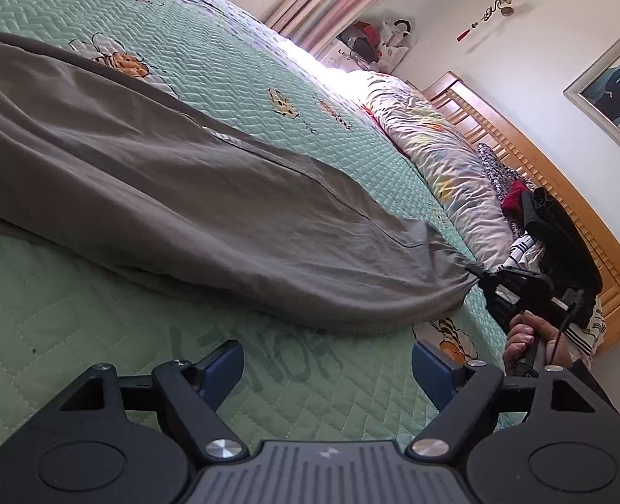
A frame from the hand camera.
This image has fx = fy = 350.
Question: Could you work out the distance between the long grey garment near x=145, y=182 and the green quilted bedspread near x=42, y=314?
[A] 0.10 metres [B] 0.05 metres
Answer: A

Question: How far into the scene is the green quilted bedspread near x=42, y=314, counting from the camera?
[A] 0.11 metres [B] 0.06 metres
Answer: A

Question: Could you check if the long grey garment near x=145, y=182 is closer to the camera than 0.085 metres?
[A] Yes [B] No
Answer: B

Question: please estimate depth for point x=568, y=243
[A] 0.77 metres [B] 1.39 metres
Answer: A

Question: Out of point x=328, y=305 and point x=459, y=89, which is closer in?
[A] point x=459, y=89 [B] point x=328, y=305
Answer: B

